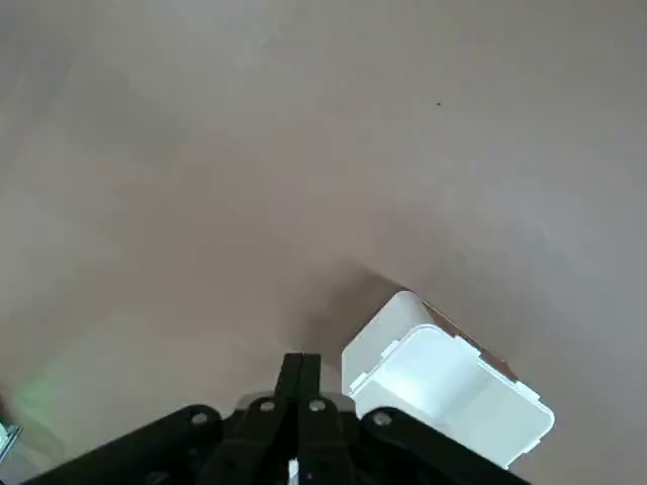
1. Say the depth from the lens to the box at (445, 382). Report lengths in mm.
541 mm.
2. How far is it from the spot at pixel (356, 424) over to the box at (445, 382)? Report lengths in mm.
481 mm.
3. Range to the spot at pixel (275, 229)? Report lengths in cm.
47.2 cm.
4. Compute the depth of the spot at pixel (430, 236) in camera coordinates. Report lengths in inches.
18.9 in.
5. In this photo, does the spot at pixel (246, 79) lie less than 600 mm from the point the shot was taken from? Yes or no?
Yes.
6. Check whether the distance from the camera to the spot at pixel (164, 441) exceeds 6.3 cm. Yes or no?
Yes.
